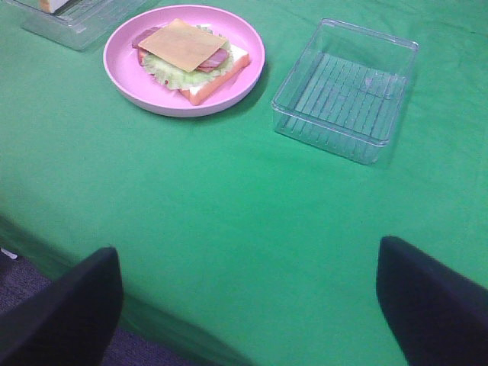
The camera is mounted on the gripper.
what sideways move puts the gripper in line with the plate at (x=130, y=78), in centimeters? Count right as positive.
-13.7
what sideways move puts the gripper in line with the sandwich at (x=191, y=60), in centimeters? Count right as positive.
-5.8
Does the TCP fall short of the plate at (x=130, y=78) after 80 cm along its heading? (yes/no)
No
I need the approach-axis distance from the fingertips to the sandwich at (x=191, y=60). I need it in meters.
0.396
